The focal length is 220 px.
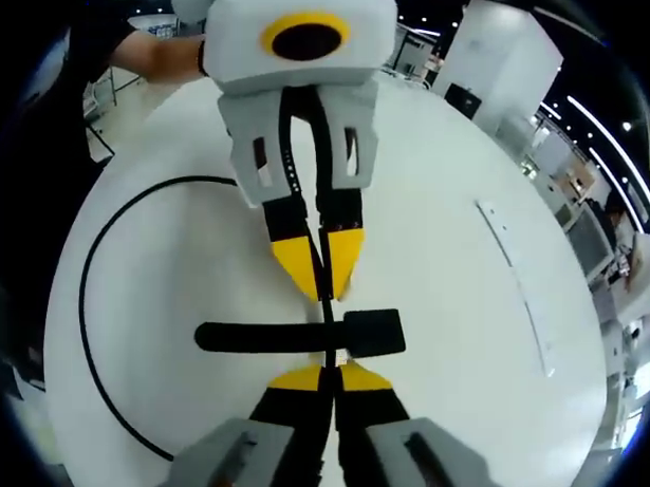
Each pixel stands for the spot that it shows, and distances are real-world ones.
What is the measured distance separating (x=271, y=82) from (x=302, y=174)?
6.04 inches

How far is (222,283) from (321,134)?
0.390 feet

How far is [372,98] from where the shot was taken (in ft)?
0.316

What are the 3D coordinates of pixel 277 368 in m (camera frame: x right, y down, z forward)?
(-0.030, 0.078, 0.122)

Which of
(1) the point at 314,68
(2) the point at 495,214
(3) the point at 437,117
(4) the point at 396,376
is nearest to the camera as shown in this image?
(1) the point at 314,68

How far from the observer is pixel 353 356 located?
0.133 metres

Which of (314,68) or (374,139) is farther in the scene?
(374,139)

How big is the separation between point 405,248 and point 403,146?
0.726 feet

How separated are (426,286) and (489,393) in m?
0.127

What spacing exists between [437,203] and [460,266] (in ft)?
0.304

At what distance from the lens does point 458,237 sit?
0.751ft

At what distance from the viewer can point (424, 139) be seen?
0.382m

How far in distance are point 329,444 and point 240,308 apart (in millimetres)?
109

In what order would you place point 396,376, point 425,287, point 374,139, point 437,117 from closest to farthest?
point 374,139 → point 396,376 → point 425,287 → point 437,117

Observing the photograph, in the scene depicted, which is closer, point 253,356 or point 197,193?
point 253,356

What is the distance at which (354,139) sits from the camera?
0.361 ft

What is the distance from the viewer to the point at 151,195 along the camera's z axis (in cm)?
18.0

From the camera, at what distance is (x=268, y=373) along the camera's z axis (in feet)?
0.391

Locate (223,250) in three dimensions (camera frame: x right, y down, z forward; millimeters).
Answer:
(-80, 5, 163)

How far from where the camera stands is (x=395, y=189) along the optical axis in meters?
0.251

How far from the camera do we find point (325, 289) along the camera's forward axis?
135 millimetres

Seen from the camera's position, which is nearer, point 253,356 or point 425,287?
point 253,356

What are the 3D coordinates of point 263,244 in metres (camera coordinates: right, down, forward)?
(-0.049, 0.001, 0.173)
